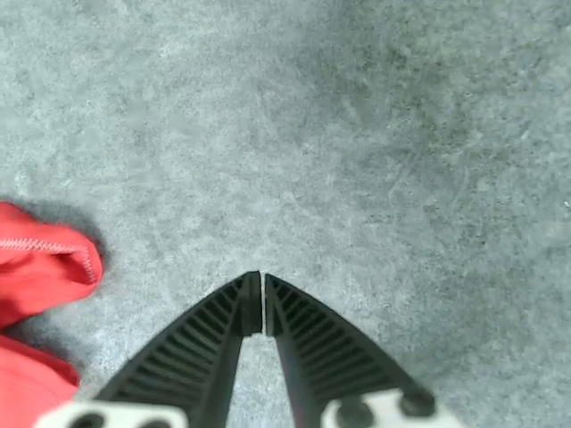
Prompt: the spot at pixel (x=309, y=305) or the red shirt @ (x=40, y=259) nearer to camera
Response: spot at pixel (x=309, y=305)

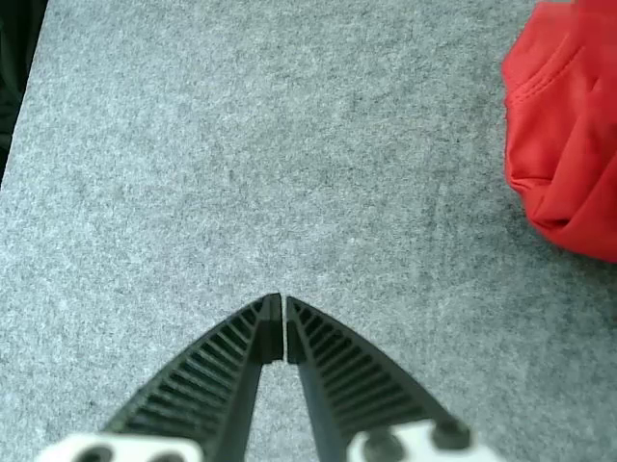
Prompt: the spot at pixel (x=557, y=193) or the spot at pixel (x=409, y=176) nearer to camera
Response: spot at pixel (x=557, y=193)

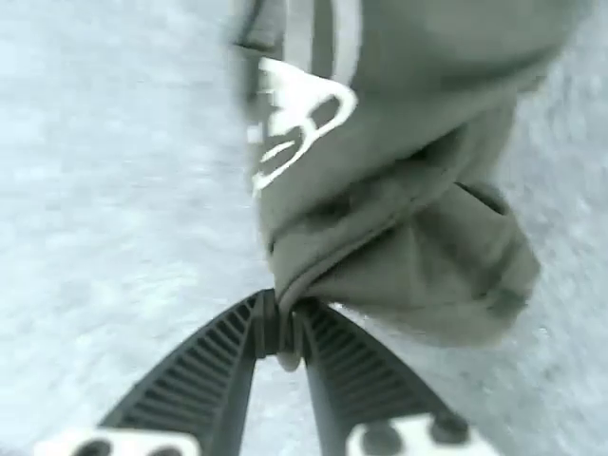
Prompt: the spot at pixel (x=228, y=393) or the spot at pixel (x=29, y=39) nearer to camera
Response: spot at pixel (x=228, y=393)

